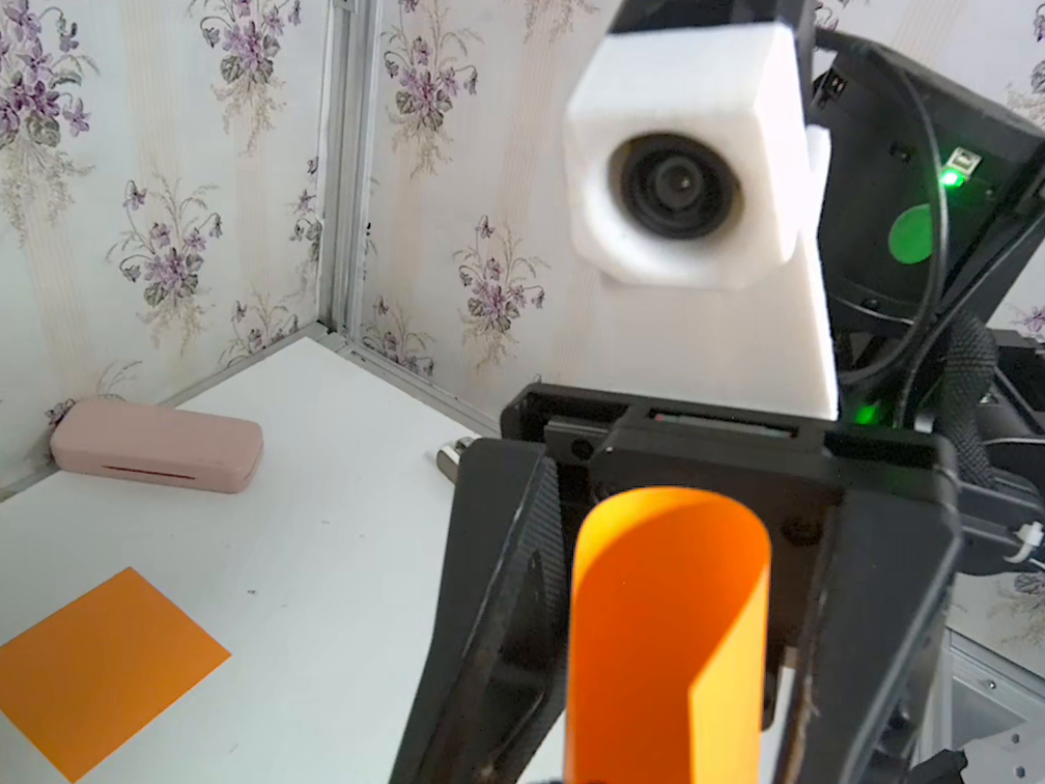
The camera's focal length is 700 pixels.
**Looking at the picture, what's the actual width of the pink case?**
7.0 cm

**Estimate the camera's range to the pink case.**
63.6 cm

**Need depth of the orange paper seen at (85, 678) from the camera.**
49.5 cm

